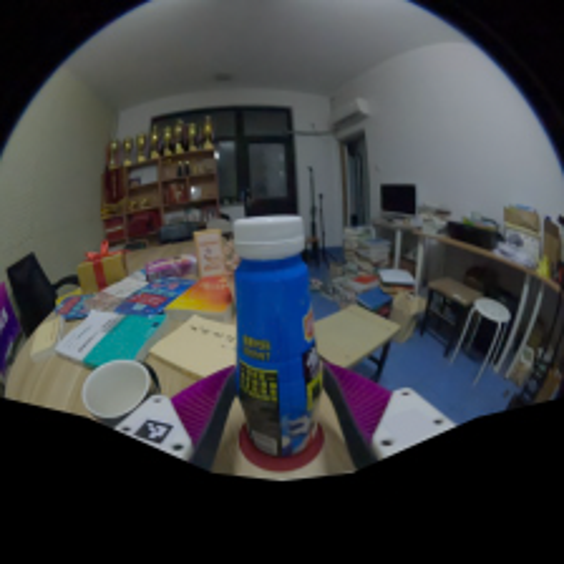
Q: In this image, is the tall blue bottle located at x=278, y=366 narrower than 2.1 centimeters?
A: No.
